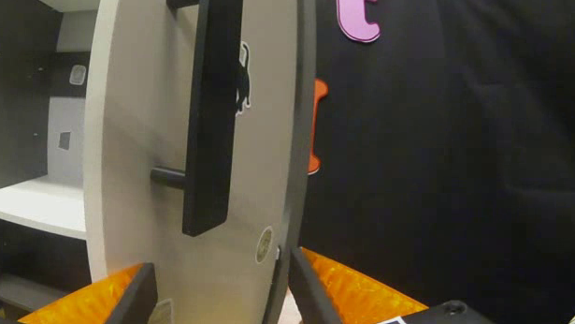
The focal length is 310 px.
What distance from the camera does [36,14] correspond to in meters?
0.39

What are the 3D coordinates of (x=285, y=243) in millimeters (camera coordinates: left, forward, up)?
(-2, 406, -128)

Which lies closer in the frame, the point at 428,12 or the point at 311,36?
the point at 311,36

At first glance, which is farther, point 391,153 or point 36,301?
point 391,153

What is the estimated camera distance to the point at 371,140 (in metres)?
0.94

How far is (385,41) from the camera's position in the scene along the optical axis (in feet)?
3.05

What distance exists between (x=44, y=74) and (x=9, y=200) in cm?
35.8

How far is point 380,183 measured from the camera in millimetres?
971

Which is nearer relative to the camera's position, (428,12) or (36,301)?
(36,301)

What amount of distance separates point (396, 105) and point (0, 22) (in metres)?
1.10

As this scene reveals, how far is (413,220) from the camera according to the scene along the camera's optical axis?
102.5 centimetres

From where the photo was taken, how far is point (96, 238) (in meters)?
0.13

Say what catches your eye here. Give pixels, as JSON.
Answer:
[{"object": "long black bar handle", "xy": [212, 88]}]

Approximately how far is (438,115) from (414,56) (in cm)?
25.3

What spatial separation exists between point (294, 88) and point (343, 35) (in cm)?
65.5

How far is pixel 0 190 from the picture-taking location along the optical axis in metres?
0.36

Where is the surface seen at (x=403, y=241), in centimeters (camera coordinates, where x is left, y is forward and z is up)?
(-44.3, 102.8, -33.3)

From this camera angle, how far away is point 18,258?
41.2 cm
